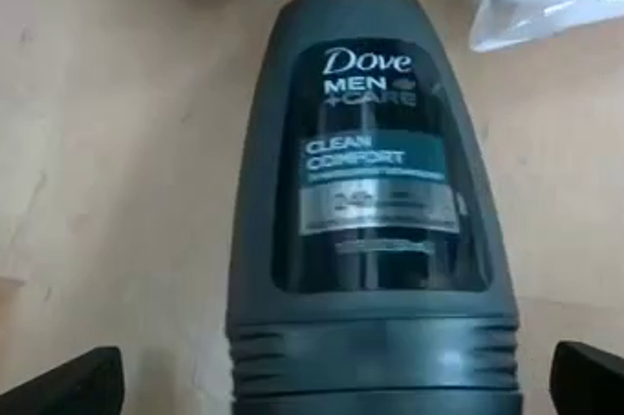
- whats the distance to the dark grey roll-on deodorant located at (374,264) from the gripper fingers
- The fingertips are 33 millimetres from the dark grey roll-on deodorant located at (374,264).
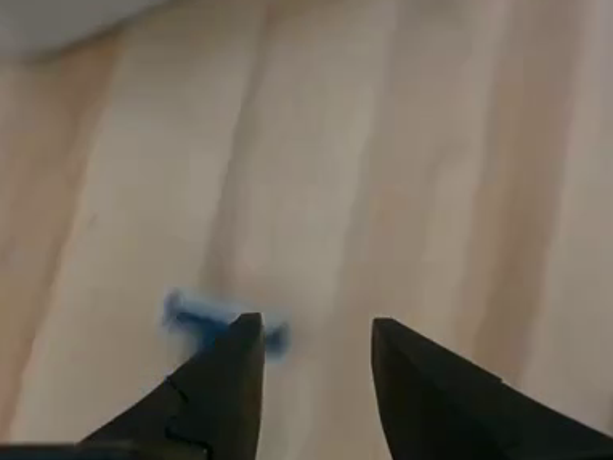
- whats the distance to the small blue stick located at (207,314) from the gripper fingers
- The fingertips are 66 millimetres from the small blue stick located at (207,314).
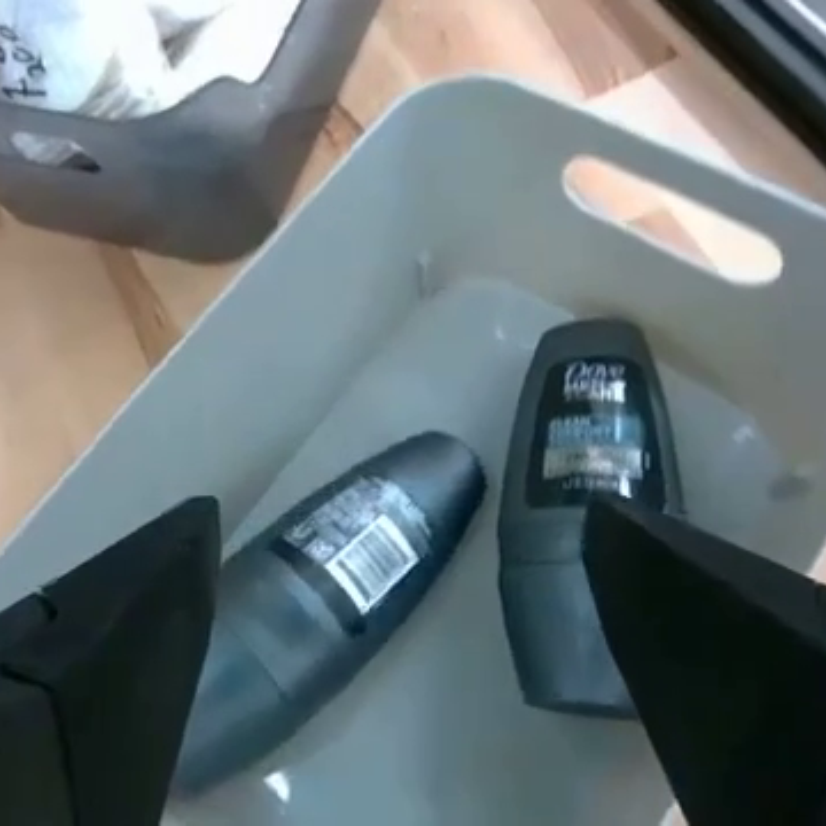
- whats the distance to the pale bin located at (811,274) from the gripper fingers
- The fingertips are 123 millimetres from the pale bin located at (811,274).
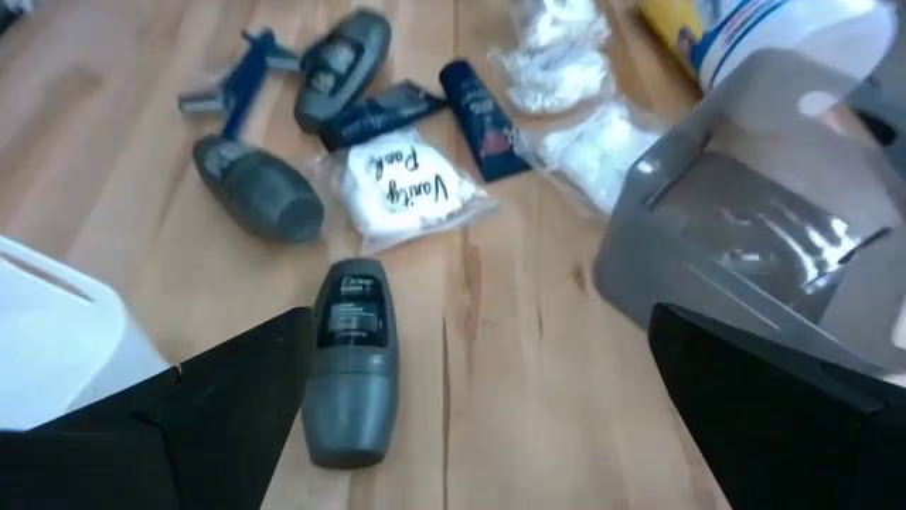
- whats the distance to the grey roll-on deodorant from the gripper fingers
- The fingertips are 111 millimetres from the grey roll-on deodorant.
